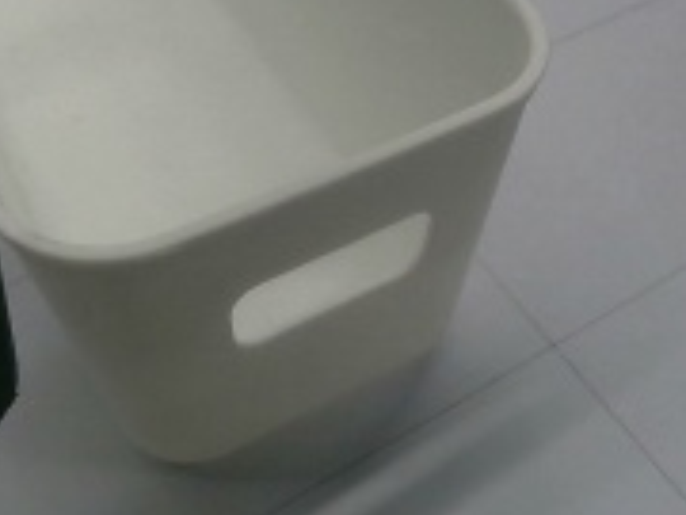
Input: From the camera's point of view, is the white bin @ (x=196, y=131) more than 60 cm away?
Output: No.
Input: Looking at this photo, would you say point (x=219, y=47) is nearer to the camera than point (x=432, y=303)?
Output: No.
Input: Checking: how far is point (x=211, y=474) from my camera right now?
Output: 19.3 cm.
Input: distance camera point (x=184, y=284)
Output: 12.5 cm.
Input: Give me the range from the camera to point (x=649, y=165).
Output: 25.2 cm.
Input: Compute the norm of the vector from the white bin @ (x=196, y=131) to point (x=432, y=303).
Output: 10.9 cm.
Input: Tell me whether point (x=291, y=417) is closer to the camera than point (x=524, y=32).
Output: No.
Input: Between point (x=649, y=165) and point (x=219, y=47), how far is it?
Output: 14.3 cm.
